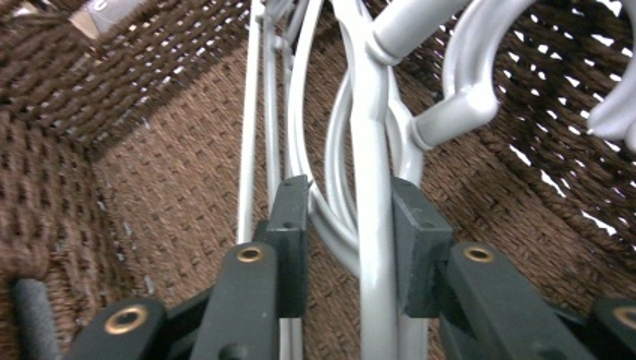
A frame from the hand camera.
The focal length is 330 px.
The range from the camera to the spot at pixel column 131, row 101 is 0.28 metres.
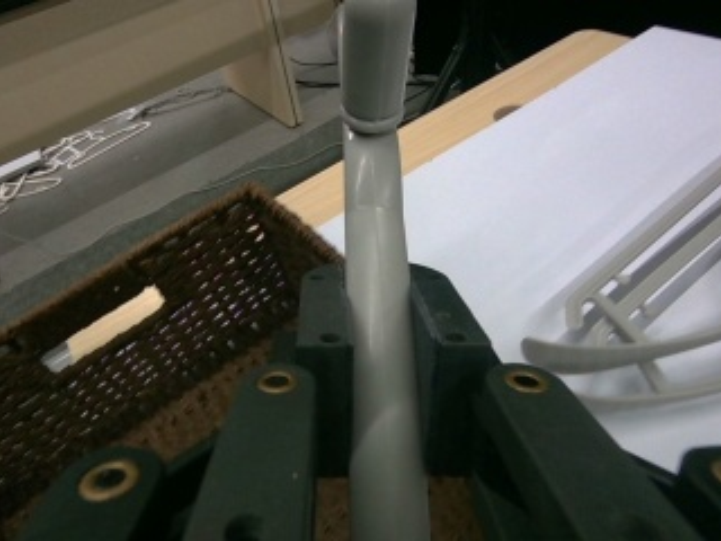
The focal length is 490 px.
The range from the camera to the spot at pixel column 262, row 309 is 0.37 metres.
